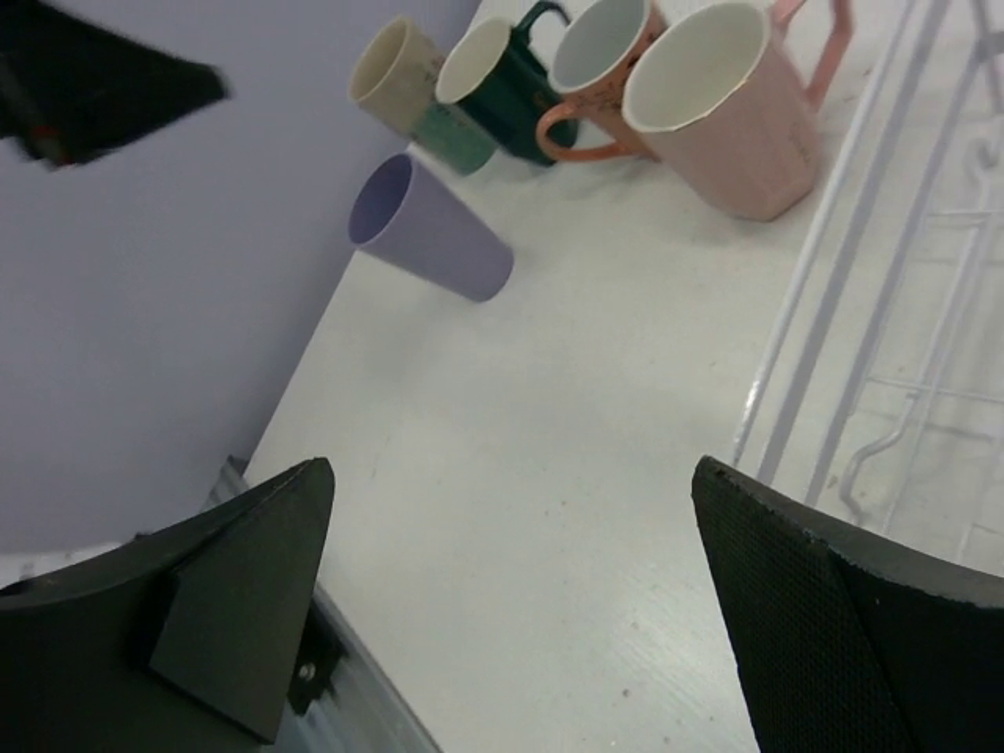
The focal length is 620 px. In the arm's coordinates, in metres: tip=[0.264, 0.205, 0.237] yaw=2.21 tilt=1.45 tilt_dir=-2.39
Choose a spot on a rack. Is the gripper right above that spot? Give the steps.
Rack: pixel (873, 419)
Going straight down, the gripper lands at: (827, 600)
Error right in the picture: about 0.042 m
Error up in the picture: about 0.082 m
Picture right, in the arm's axes = (cos(yaw), sin(yaw)) = (cos(2.21), sin(2.21)) = (-0.597, 0.803)
Picture up, in the arm's axes = (-sin(yaw), cos(yaw)) = (-0.803, -0.597)
Move = error right * picture right + error up * picture up = 0.042 * (-0.597, 0.803) + 0.082 * (-0.803, -0.597) = (-0.091, -0.015) m
Goal = tip + move = (0.264, 0.205) + (-0.091, -0.015) = (0.173, 0.190) m
Distance to move = sqrt((-0.091)^2 + (-0.015)^2) = 0.092 m
Lined up (within 0.02 m)? 0.092 >= 0.02, so no
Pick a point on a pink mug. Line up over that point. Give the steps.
Pink mug: pixel (730, 63)
Going straight down, the gripper lands at: (827, 600)
Error right in the picture: about 0.045 m (measured in the arm's xy plane; from this camera angle, the point appears left of the landing spot)
Error up in the picture: about 0.272 m
Picture right, in the arm's axes = (cos(yaw), sin(yaw)) = (cos(2.21), sin(2.21)) = (-0.597, 0.803)
Picture up, in the arm's axes = (-sin(yaw), cos(yaw)) = (-0.803, -0.597)
Move = error right * picture right + error up * picture up = 0.045 * (-0.597, 0.803) + 0.272 * (-0.803, -0.597) = (-0.245, -0.126) m
Goal = tip + move = (0.264, 0.205) + (-0.245, -0.126) = (0.019, 0.079) m
Distance to move = sqrt((-0.245)^2 + (-0.126)^2) = 0.276 m
Lined up before the move (within 0.02 m)? 0.276 >= 0.02, so no
